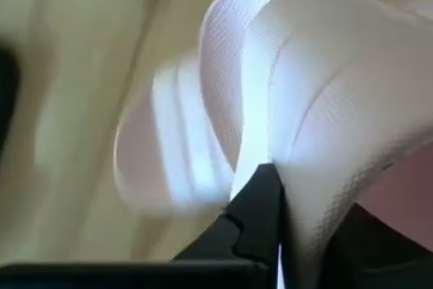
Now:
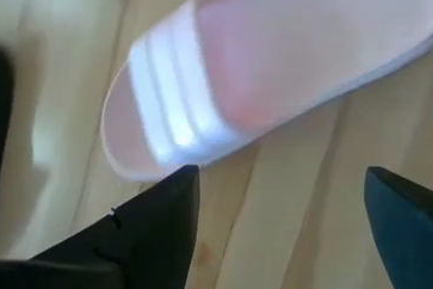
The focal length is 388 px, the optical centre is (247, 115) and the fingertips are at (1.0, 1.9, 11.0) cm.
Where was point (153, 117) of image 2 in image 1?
[173, 157]
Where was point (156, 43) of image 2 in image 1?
[185, 83]
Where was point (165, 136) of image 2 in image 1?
[184, 176]
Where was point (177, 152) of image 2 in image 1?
[194, 193]
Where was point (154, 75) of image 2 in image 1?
[180, 115]
